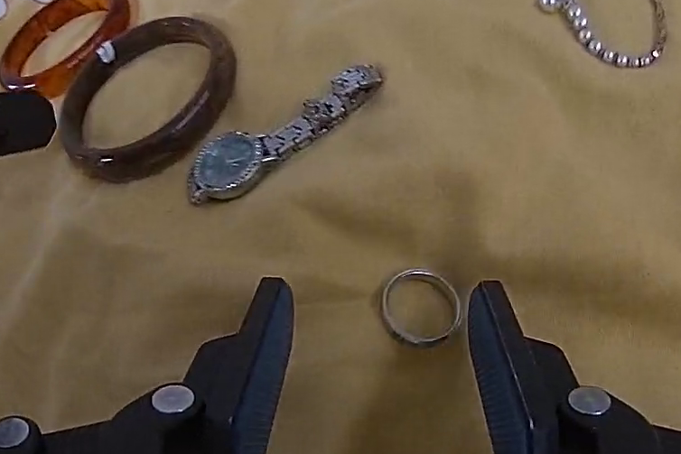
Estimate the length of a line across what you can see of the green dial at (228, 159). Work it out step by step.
Actual size ≈ 2.1 cm
Endpoints: (197, 175), (256, 146)
Apparent size = √((256 - 197)² + (175 - 146)²) = 66 px
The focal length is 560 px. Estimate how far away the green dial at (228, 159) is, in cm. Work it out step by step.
Distance = focal length · actual size / apparent size = 560 · 2.1 / 66 = 17.8 cm
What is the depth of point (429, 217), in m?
0.144
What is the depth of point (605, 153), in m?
0.144
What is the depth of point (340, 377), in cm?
12.3
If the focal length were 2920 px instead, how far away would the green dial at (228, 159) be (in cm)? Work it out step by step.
Distance = focal length · actual size / apparent size = 2920 · 2.1 / 66 = 92.9 cm
